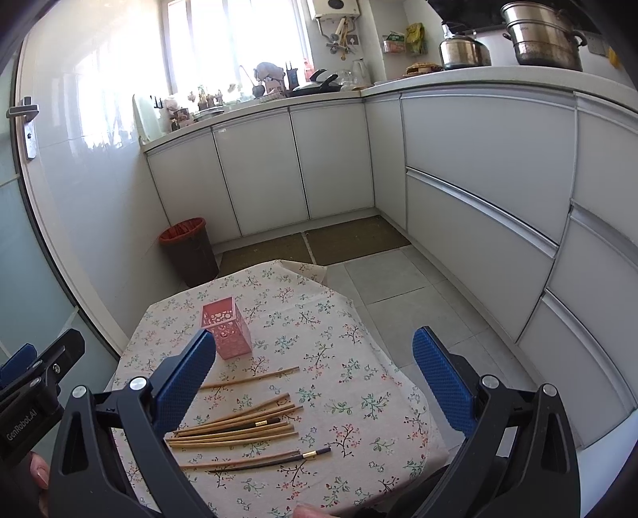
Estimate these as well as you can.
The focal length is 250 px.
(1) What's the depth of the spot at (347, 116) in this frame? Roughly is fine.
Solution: 112 cm
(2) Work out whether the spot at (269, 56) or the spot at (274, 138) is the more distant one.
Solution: the spot at (269, 56)
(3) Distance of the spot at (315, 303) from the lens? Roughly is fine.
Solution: 57 cm
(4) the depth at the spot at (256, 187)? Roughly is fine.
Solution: 124 cm
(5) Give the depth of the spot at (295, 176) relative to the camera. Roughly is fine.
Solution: 125 cm
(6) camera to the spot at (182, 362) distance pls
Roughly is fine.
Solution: 8 cm
